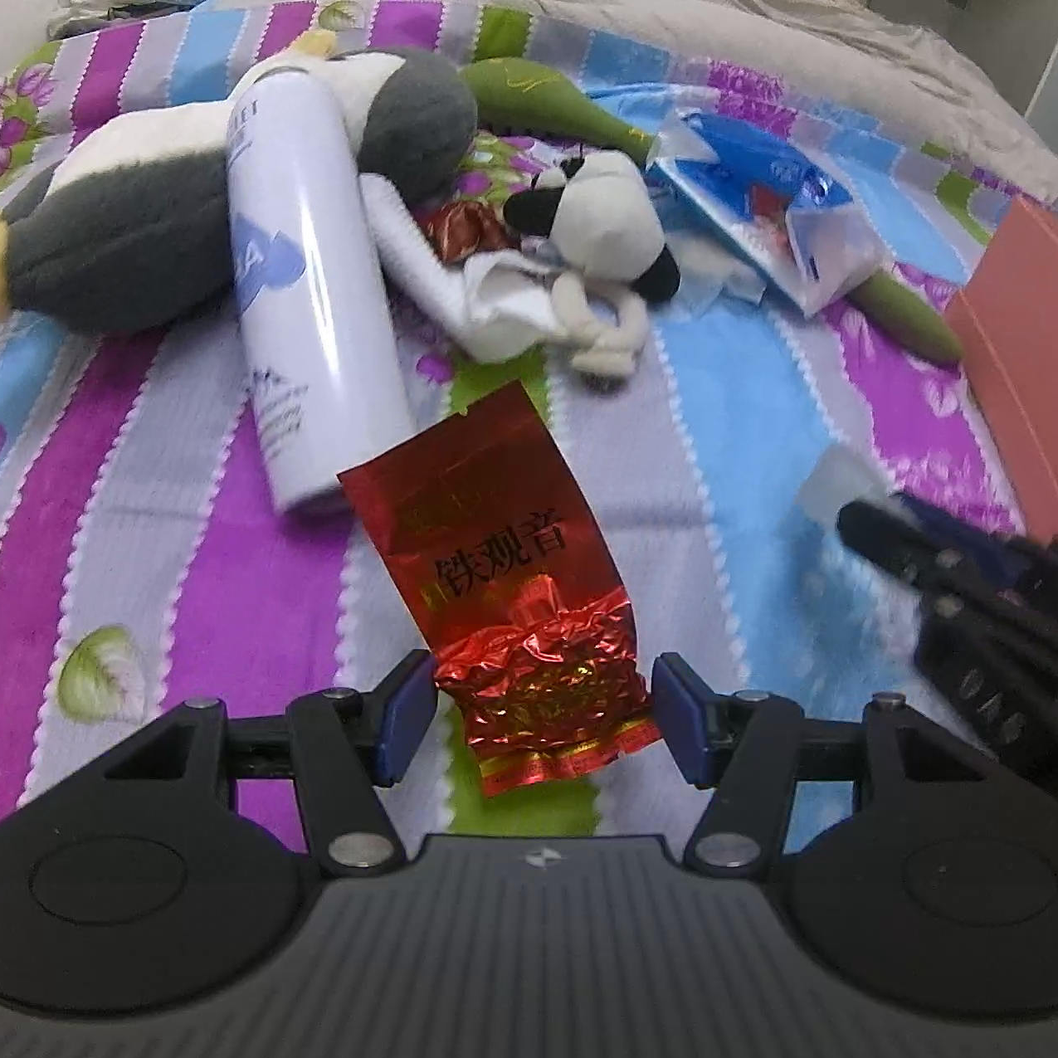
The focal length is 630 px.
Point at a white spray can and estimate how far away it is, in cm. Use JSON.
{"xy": [314, 319], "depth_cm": 20.5}
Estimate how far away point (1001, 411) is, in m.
0.301
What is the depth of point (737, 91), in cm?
46.7
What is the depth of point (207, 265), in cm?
24.7
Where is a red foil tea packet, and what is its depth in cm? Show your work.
Position in the image: (475, 514)
Endpoints: (424, 637), (608, 551)
Size in pixels = √((608 − 424)² + (637 − 551)²) = 203 px
Physical size ≈ 5.1 cm
Depth = focal length × physical size ÷ size in pixels = 630 × 5.1 ÷ 203 = 15.8 cm
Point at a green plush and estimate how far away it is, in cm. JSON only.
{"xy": [522, 95], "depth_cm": 40.5}
